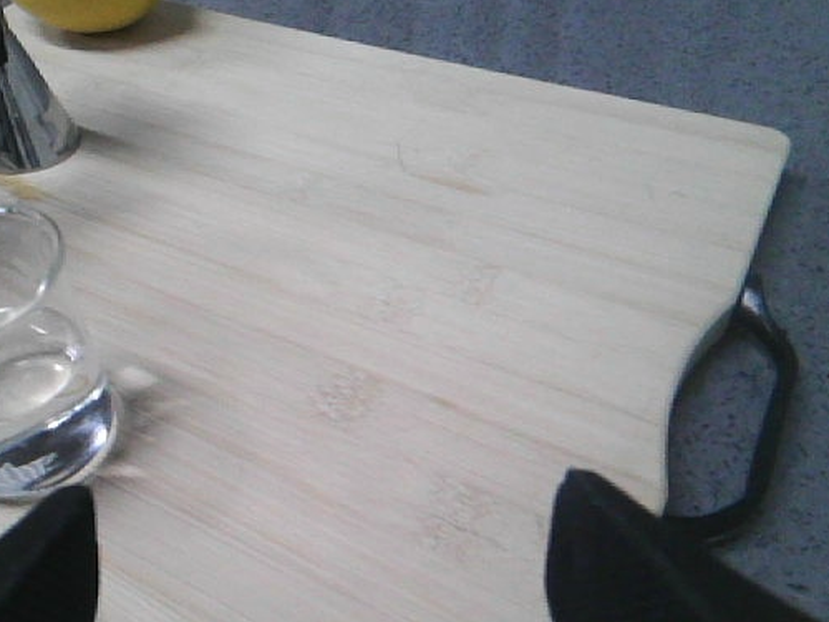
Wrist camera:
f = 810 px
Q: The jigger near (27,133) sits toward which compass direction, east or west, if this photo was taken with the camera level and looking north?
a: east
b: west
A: b
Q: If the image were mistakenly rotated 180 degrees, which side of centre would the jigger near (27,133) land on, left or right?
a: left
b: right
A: b
